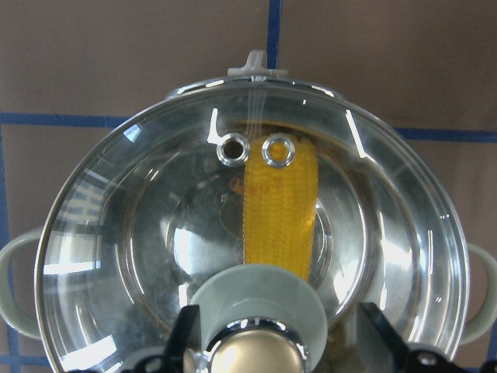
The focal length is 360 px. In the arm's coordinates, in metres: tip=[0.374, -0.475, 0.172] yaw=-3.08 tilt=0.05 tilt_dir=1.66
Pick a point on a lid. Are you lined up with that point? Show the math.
Lid: at (151, 217)
Spot straight below the gripper: (277, 319)
Error right in the image ≈ -0.083 m
Error up in the image ≈ 0.023 m
Image right, in the arm's axes = (cos(yaw), sin(yaw)) = (cos(-3.08), sin(-3.08)) = (-0.998, -0.062)
Image up, in the arm's axes = (-sin(yaw), cos(yaw)) = (0.062, -0.998)
Move = error right × image right + error up × image up = -0.083 × (-0.998, -0.062) + 0.023 × (0.062, -0.998) = (0.084, -0.018) m
New position = tip + move = (0.374, -0.475) + (0.084, -0.018) = (0.458, -0.493) m
Length of the move = √(0.084² + (-0.018)²) = 0.086 m
Lined up (within 0.02 m)? 0.086 ≥ 0.02, so no
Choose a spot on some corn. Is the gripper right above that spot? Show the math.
Corn: at (280, 197)
Spot straight below the gripper: (277, 319)
Error right in the image ≈ 0.008 m
Error up in the image ≈ 0.040 m
Image right, in the arm's axes = (cos(yaw), sin(yaw)) = (cos(-3.08), sin(-3.08)) = (-0.998, -0.062)
Image up, in the arm's axes = (-sin(yaw), cos(yaw)) = (0.062, -0.998)
Move = error right × image right + error up × image up = 0.008 × (-0.998, -0.062) + 0.040 × (0.062, -0.998) = (-0.006, -0.040) m
New position = tip + move = (0.374, -0.475) + (-0.006, -0.040) = (0.368, -0.515) m
Length of the move = √((-0.006)² + (-0.040)²) = 0.040 m
Lined up (within 0.02 m)? 0.040 ≥ 0.02, so no
